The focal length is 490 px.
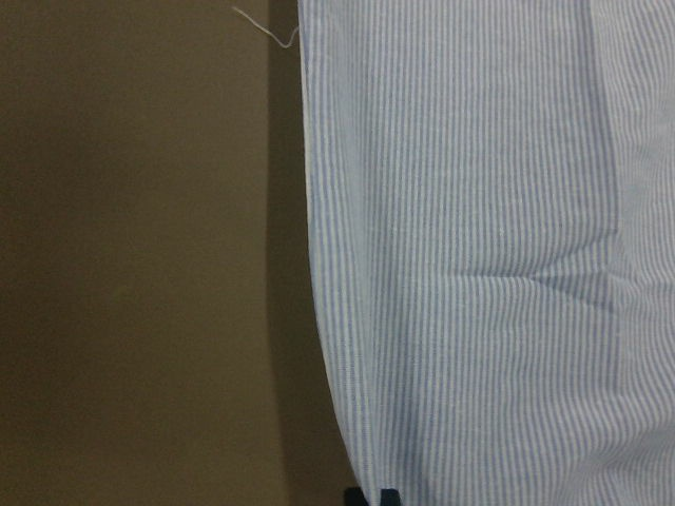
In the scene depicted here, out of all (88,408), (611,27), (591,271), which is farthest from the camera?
(611,27)

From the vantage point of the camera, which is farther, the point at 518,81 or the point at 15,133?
the point at 518,81

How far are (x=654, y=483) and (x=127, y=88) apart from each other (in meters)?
0.253

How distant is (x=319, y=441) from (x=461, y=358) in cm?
6.1

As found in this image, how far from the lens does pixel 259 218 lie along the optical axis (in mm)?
189

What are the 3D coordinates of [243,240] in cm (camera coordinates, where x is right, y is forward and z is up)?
(-3.6, 18.7, 0.6)

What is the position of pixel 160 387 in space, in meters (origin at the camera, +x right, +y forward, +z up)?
(-0.063, 0.175, -0.047)

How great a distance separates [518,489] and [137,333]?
0.484 feet

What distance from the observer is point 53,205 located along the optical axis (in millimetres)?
181

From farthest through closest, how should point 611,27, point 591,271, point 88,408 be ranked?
point 611,27 → point 591,271 → point 88,408

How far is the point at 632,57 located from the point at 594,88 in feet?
0.083

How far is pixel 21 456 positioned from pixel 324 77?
17.1 cm

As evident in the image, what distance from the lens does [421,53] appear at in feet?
0.681

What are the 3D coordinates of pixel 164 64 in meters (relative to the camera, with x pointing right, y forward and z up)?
(-0.069, 0.195, 0.076)

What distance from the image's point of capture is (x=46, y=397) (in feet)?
0.557

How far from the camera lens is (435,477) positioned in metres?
0.176

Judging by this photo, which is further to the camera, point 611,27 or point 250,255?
point 611,27

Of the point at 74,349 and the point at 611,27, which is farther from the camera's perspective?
the point at 611,27

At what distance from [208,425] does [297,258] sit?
68mm

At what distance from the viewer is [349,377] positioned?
15.6cm

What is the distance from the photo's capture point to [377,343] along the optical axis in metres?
0.183

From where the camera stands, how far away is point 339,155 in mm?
177

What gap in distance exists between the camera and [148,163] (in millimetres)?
187
